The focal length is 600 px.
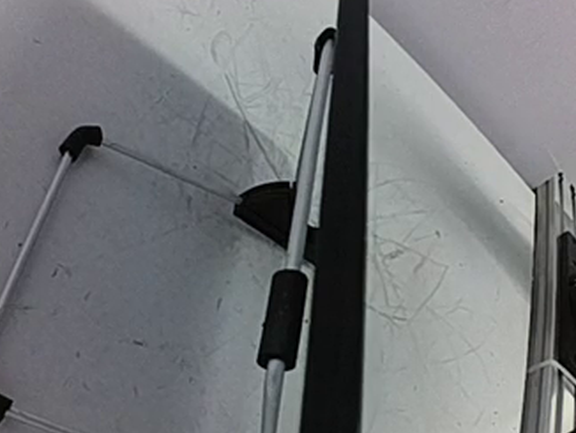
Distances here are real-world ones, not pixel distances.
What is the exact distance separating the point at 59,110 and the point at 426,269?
0.287 metres

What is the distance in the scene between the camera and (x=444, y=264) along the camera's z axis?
46.8 centimetres

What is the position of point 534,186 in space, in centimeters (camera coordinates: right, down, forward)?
(30.8, -3.9, 71.1)

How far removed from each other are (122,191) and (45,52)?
0.321 ft

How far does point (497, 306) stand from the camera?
49.1 centimetres

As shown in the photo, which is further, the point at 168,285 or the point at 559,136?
the point at 559,136

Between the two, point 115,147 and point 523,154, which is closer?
point 115,147

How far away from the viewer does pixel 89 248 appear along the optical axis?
27.6 cm

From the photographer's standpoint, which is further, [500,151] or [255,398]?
[500,151]

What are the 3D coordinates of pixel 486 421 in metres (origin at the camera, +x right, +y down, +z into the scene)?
(0.143, 0.148, 0.401)

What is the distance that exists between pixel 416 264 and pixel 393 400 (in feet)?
0.407

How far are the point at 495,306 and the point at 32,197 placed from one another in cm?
38.0

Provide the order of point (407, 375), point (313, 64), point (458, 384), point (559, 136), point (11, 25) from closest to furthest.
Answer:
1. point (11, 25)
2. point (407, 375)
3. point (458, 384)
4. point (313, 64)
5. point (559, 136)

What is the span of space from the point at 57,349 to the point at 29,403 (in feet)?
0.093

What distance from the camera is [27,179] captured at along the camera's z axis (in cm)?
27.1

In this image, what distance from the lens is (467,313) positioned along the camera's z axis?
17.89 inches

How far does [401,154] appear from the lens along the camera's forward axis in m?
0.514

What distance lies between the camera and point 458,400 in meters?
0.394

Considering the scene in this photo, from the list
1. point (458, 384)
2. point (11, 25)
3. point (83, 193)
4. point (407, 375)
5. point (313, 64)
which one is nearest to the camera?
point (83, 193)

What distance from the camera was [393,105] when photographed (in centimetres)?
55.3

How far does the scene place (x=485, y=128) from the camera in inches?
26.99

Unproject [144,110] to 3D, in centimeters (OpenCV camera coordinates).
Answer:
(-8.5, -6.2, 34.5)

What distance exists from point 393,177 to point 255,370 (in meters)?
0.240
